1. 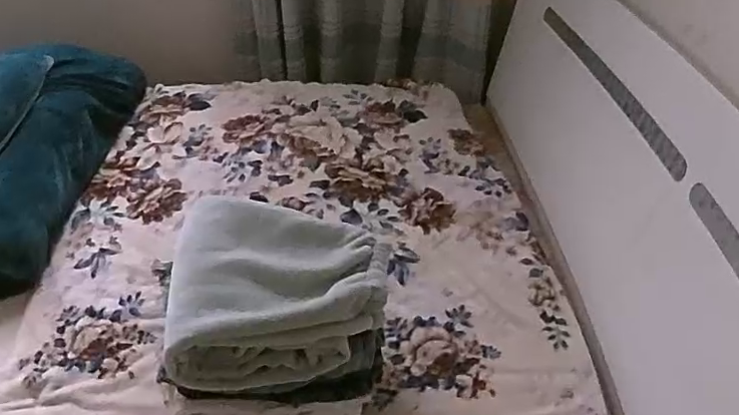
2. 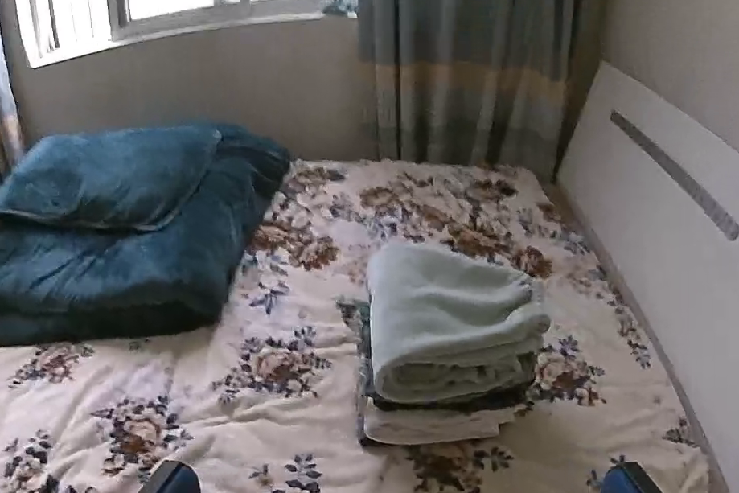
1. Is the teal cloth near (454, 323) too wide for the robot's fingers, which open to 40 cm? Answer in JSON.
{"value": false}
